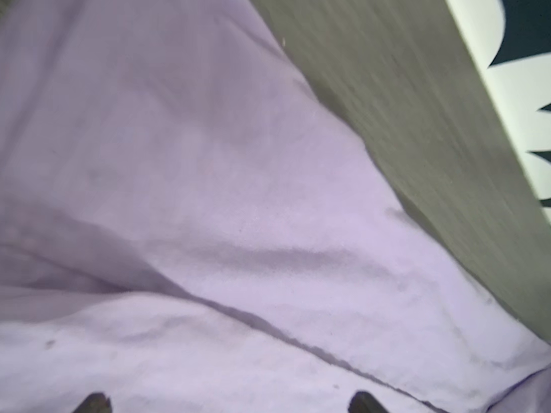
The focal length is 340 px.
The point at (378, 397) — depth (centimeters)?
Around 25.6 centimeters
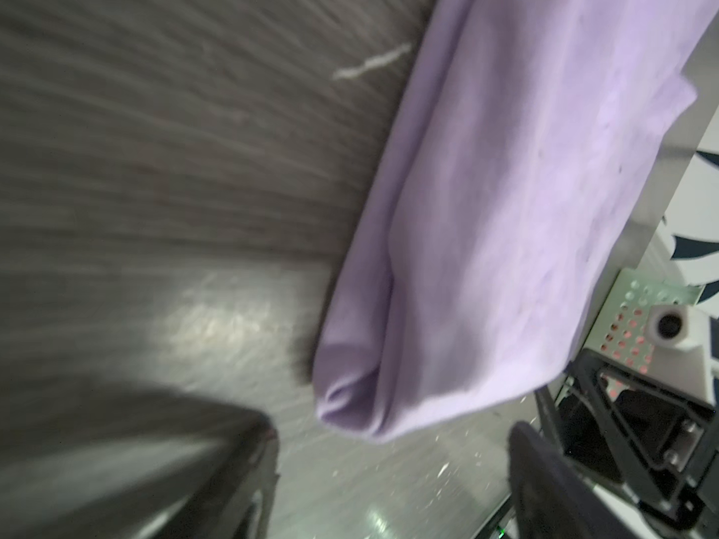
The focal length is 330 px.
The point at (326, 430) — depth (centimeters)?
Around 11.9 centimeters
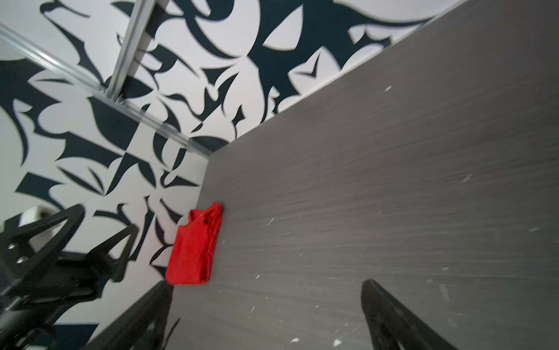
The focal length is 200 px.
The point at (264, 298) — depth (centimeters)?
Around 39.7 centimeters
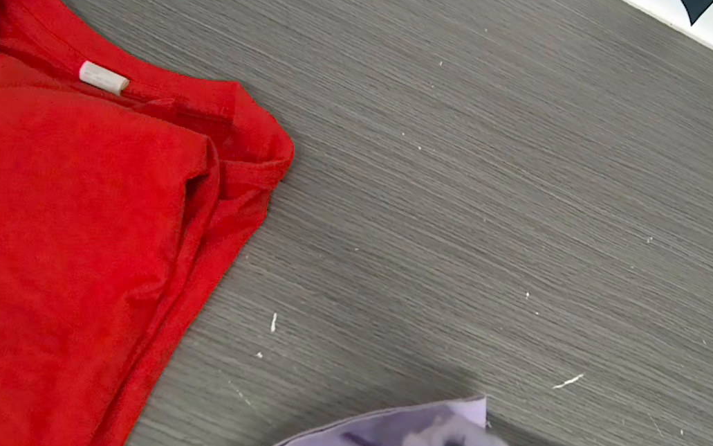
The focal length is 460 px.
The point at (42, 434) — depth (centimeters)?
Around 23.1 centimeters
